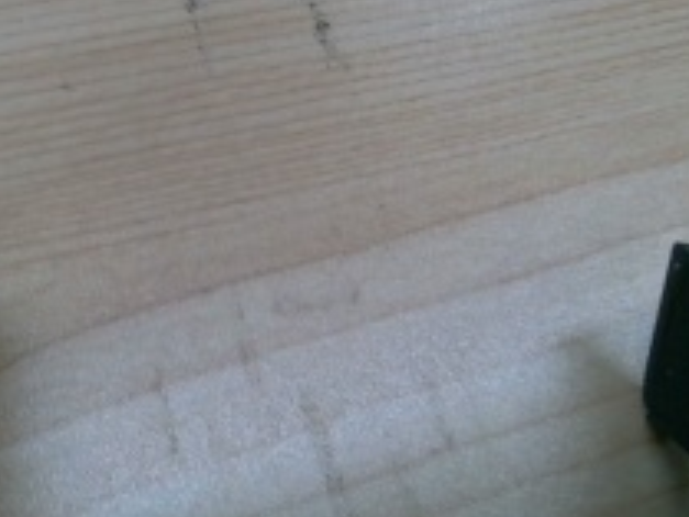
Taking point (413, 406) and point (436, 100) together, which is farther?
point (436, 100)

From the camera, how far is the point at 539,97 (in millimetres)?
125

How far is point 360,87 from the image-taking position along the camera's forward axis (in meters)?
0.121

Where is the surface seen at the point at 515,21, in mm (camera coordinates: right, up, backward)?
(30, 42, -131)

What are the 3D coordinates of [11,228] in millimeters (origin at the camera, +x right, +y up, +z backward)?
(-50, 4, -101)

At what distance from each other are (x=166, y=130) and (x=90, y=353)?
3.8cm

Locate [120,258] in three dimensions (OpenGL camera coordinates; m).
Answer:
(-0.033, 0.000, -0.102)

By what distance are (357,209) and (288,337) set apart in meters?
0.023

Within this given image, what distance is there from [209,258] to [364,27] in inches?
2.04

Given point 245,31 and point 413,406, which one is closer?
point 413,406

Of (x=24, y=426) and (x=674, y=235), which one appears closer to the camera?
(x=24, y=426)

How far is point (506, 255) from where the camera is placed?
0.366ft

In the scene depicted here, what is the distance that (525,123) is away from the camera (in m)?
0.122

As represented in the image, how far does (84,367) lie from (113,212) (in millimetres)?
24

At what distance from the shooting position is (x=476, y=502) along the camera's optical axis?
9.6 centimetres

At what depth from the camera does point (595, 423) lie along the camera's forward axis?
0.103 m

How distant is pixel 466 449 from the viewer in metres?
0.099

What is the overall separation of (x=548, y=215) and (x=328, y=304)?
0.123 feet

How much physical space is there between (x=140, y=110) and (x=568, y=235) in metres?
0.070

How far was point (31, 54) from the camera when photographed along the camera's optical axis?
0.376ft

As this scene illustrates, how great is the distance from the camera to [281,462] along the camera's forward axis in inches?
3.70
